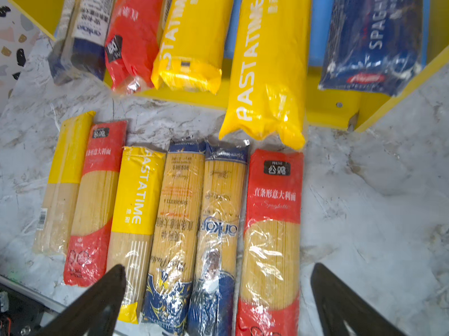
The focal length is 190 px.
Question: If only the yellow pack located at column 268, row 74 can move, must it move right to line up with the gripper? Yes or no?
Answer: No.

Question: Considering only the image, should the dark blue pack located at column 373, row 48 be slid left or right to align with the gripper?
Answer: Left.

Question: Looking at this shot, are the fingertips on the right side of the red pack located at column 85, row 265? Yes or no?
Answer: Yes.

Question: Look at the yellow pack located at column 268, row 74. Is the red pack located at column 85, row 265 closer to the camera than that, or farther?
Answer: Farther.

